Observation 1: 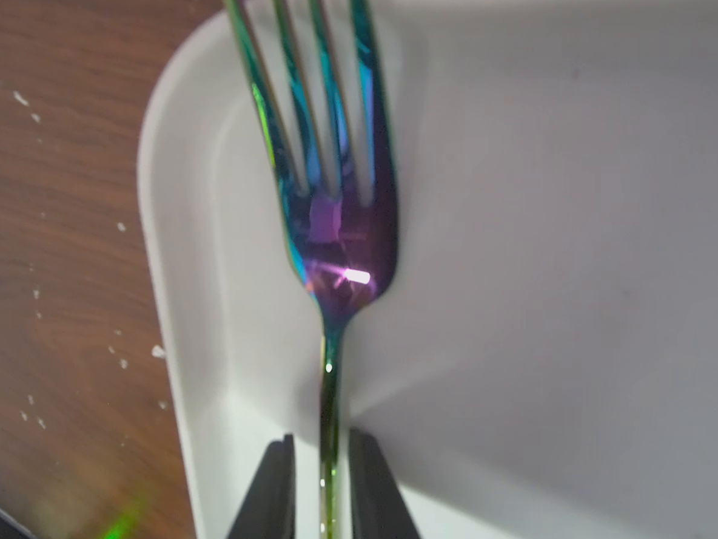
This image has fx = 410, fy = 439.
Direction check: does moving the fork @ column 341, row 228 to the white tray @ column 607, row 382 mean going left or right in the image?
right

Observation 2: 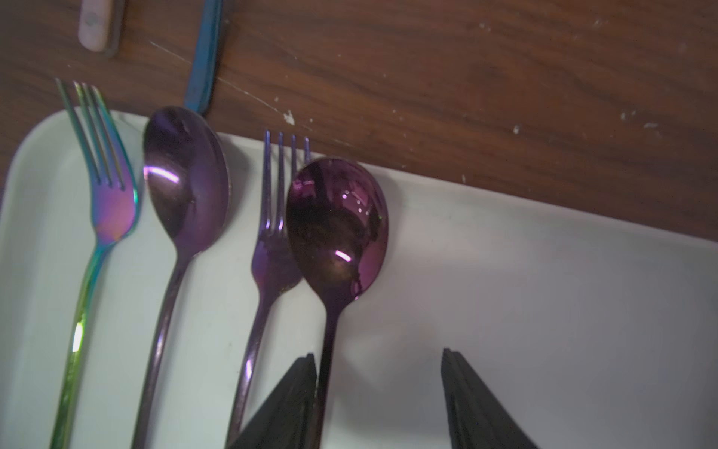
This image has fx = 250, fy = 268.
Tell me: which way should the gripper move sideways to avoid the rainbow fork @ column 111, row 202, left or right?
right

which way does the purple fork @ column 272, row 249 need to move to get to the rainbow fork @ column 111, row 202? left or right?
left

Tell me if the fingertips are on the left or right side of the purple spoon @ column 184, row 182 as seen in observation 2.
right

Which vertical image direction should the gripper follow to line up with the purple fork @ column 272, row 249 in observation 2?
up

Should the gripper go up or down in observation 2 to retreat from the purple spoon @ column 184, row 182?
down

